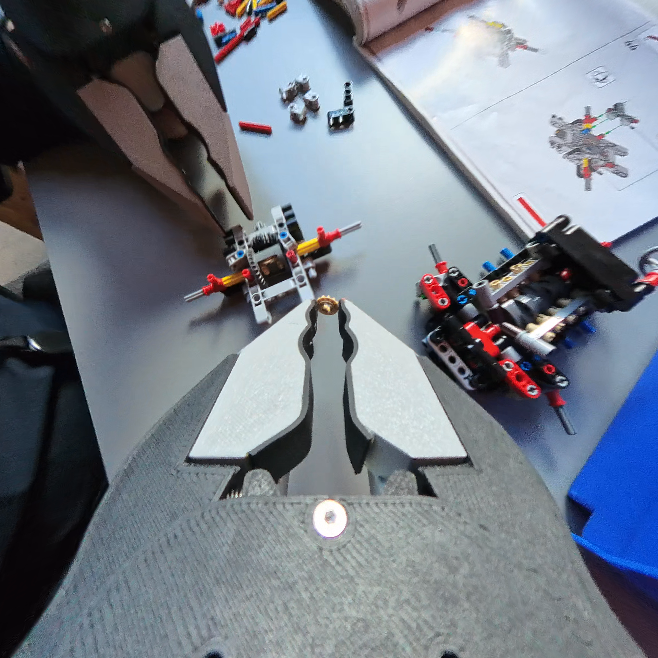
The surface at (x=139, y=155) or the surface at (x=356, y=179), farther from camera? The surface at (x=356, y=179).
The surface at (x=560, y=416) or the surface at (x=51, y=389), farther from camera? The surface at (x=51, y=389).
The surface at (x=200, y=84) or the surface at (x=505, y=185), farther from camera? The surface at (x=505, y=185).
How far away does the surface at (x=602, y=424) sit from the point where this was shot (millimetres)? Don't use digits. One hundred sixty millimetres.
